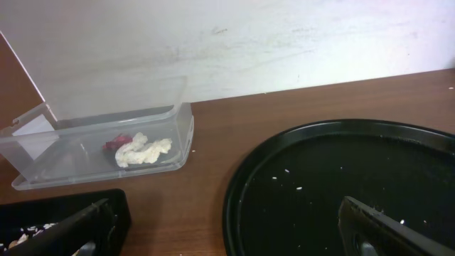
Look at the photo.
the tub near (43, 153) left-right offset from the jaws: left 0.30m
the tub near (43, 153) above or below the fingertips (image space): above
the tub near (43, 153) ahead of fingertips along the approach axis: 0.25m
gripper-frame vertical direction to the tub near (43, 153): down
